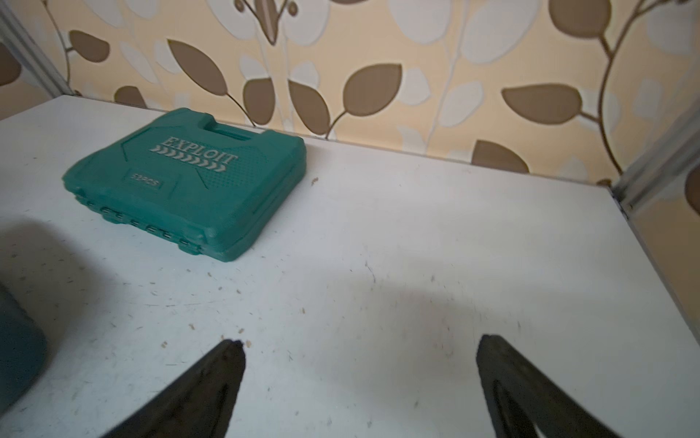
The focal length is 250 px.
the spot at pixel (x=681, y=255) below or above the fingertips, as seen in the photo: above
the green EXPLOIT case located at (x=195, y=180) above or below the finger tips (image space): above
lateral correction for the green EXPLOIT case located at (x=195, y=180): left
